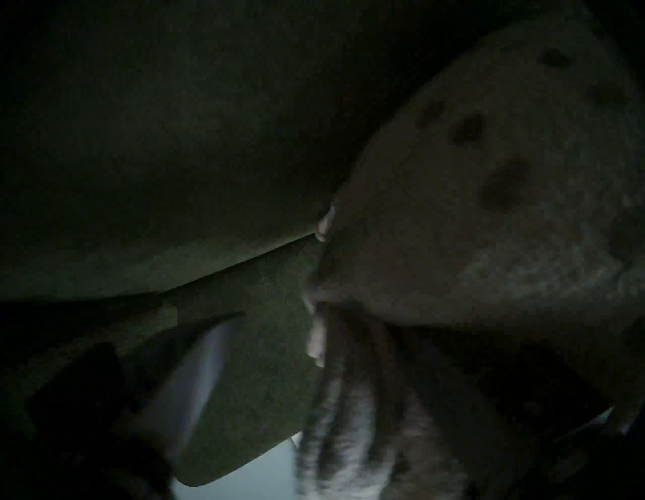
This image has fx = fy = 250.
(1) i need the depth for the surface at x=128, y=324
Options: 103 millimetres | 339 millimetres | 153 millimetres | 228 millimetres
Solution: 228 millimetres
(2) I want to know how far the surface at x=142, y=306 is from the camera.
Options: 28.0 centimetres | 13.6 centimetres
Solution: 28.0 centimetres
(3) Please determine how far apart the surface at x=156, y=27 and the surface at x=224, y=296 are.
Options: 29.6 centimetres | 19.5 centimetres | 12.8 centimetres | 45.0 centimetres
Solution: 45.0 centimetres
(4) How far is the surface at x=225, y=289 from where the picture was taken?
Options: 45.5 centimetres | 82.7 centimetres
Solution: 45.5 centimetres
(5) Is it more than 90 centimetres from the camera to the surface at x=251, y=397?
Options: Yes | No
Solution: No
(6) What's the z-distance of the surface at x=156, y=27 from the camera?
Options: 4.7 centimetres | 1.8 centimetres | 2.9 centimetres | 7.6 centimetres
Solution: 4.7 centimetres
